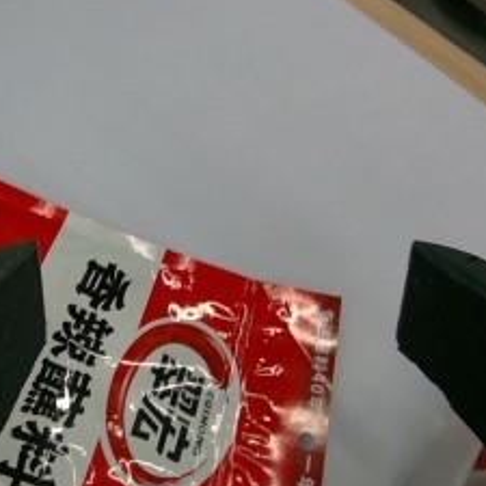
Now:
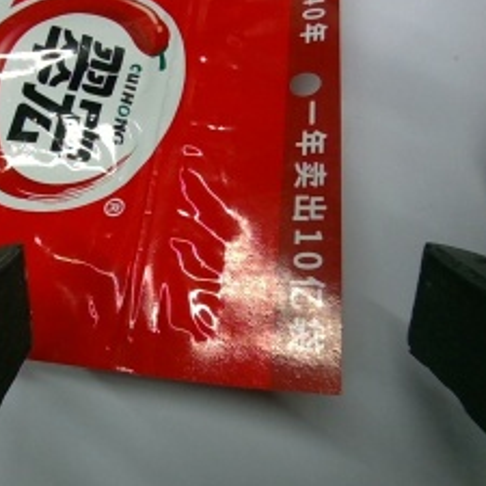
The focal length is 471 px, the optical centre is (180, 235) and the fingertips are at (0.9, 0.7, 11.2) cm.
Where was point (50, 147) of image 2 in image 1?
[156, 448]
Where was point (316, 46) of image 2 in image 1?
[316, 414]
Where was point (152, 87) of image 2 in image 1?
[219, 415]
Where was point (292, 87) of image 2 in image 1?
[300, 443]
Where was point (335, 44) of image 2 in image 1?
[327, 417]
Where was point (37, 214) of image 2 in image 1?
out of view
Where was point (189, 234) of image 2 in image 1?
out of view
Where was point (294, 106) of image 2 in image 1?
[299, 457]
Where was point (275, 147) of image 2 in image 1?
[285, 483]
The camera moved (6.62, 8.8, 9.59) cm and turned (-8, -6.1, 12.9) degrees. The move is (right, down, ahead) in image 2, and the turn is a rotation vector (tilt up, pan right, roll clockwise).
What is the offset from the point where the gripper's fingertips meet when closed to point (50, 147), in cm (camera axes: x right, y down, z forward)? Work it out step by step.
Match in image 1: (156, 448)
Lens distortion: small
With the camera's turn undone = (156, 448) rotated by (8, 6.1, -12.9) degrees = (245, 369)
Shift in y = 369 - 147 = 222 px
Pixels from centre = 369 - 235 = 134 px
Depth = (focal length * move down - pixels from centre * move ahead) / shift = (471 * 8.8 - 134 * 9.59) / 222 = (4144.8 - 1285.06) / 222 = 2859.74 / 222 = 12.9 cm
Right of the camera = (x - centre x) * depth / focal length = (50 - 180) * 12.9 / 471 = -3.6 cm
Down from the camera = (y - centre y) * depth / focal length = (147 - 235) * 12.9 / 471 = -2.4 cm
Offset = (right, down, depth) - fingertips = (-3.6, -2.4, 12.9) - (0.9, 0.7, 11.2) = (-4.5, -3.1, 1.7) cm
Between the fingers? no
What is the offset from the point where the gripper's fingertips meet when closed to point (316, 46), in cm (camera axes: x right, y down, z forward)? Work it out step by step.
Match in image 1: (316, 414)
Lens distortion: small
With the camera's turn undone = (316, 414) rotated by (8, 6.1, -12.9) degrees = (396, 308)
Shift in y = 308 - 46 = 262 px
Pixels from centre = 308 - 235 = 73 px
Depth = (focal length * move down - pixels from centre * move ahead) / shift = (471 * 8.8 - 73 * 9.59) / 262 = (4144.8 - 700.07) / 262 = 3444.73 / 262 = 13.1 cm
Right of the camera = (x - centre x) * depth / focal length = (316 - 180) * 13.1 / 471 = 3.8 cm
Down from the camera = (y - centre y) * depth / focal length = (46 - 235) * 13.1 / 471 = -5.3 cm
Offset = (right, down, depth) - fingertips = (3.8, -5.3, 13.1) - (0.9, 0.7, 11.2) = (2.9, -6.0, 1.9) cm
Between the fingers? no
